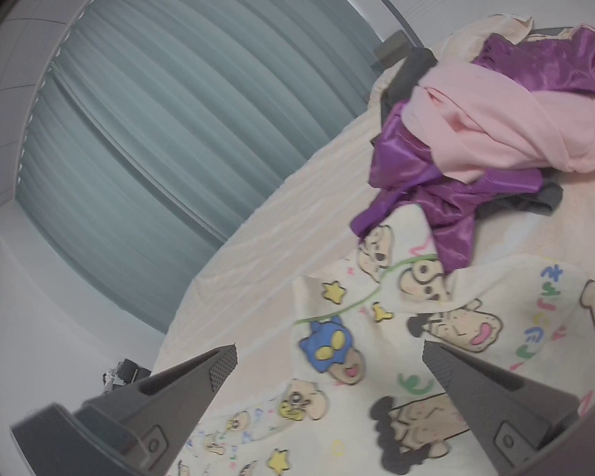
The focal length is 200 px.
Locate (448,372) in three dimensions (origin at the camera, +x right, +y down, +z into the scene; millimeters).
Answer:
(59, 53, 54)

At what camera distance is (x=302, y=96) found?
107.3cm

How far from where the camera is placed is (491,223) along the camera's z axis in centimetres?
10.8

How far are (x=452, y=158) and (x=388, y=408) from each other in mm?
150

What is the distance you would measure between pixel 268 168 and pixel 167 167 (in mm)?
703

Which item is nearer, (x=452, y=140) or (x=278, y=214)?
(x=452, y=140)

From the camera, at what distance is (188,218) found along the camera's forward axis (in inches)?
54.11

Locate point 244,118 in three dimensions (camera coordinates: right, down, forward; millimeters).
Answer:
(-338, -730, 1117)

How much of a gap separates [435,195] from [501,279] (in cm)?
7.0

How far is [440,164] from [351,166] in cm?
33.6

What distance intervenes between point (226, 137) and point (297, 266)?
118.4 centimetres

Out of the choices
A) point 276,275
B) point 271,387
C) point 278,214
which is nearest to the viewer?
point 271,387

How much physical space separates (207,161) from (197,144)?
0.126m

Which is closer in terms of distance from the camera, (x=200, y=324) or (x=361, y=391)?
(x=361, y=391)

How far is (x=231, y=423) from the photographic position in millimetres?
158

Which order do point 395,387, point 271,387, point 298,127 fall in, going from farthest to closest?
1. point 298,127
2. point 271,387
3. point 395,387

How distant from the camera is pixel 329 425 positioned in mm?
94

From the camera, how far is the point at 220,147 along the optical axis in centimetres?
118.8

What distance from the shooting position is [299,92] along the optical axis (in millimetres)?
1061

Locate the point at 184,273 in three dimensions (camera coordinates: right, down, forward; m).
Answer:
(-0.979, 0.291, 1.592)

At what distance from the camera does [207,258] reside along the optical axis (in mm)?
1528

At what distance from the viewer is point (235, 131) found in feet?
3.774
